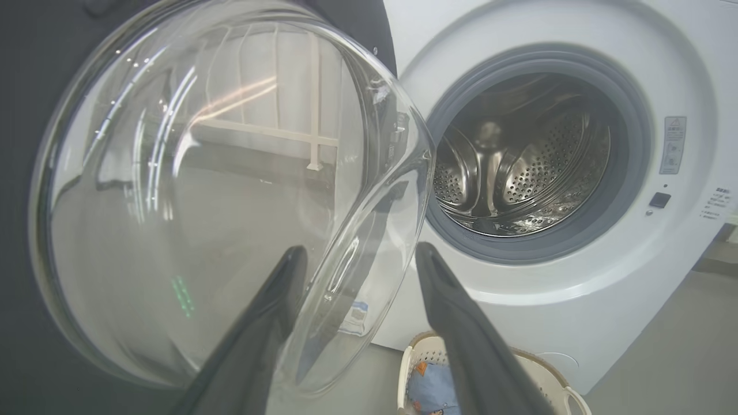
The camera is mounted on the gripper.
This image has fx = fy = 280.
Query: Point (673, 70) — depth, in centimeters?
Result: 31.9 cm.
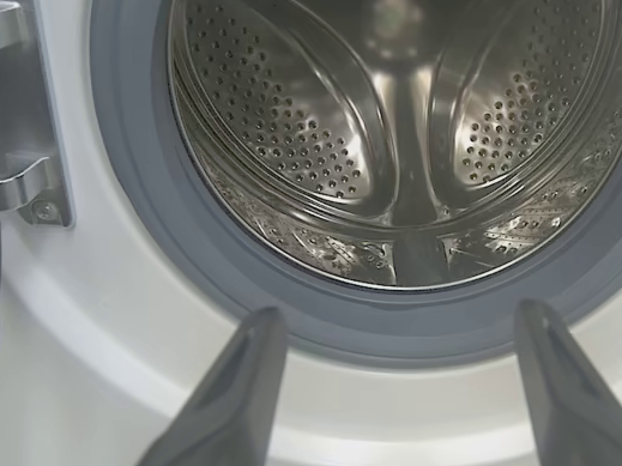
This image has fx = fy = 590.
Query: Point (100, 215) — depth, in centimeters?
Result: 33.7 cm.
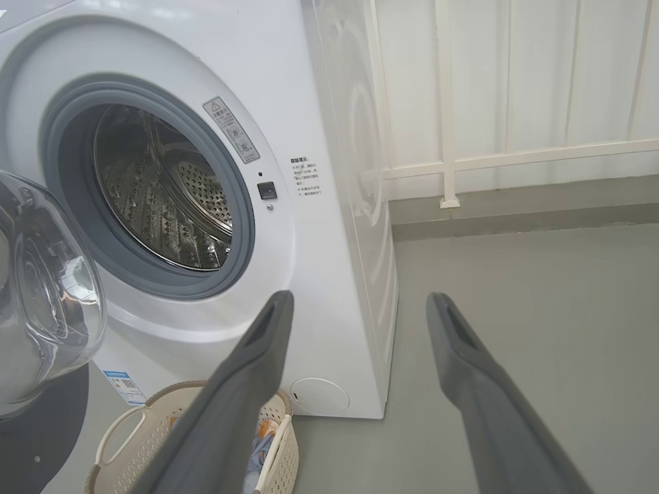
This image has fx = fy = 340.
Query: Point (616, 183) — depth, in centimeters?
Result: 110.6 cm.
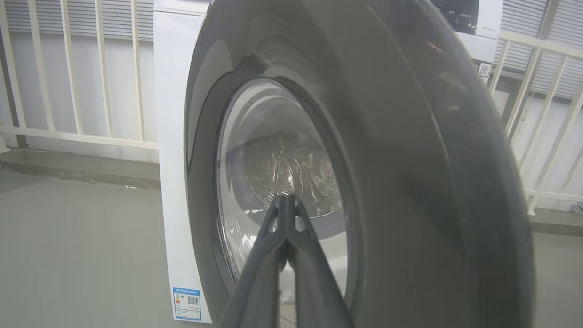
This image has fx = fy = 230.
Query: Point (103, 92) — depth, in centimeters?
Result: 103.2 cm.
